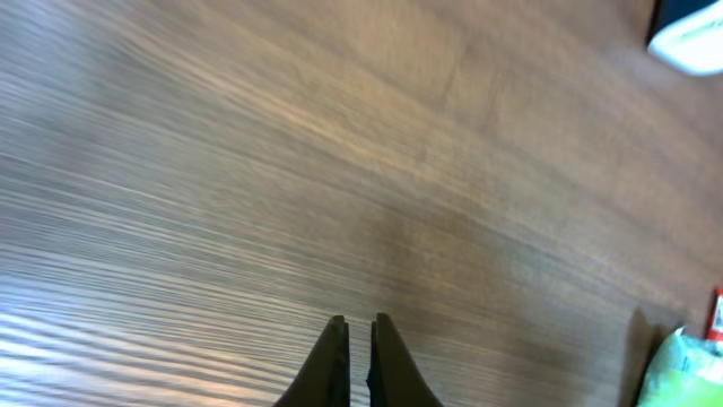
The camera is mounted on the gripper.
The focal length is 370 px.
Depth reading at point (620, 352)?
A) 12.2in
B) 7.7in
A) 12.2in
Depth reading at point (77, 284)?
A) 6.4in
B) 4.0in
A) 6.4in
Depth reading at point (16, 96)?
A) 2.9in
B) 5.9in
B) 5.9in
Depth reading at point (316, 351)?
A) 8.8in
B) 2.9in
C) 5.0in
B) 2.9in
